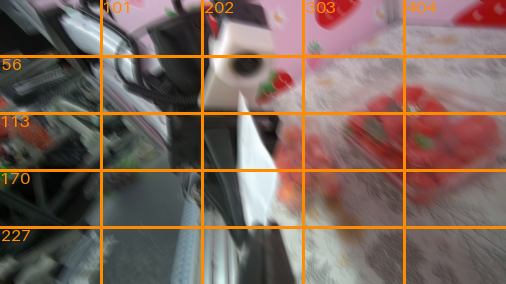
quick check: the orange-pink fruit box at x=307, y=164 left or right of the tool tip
Right.

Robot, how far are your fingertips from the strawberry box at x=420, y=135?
278 mm.

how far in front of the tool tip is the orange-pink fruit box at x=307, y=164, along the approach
198 mm.

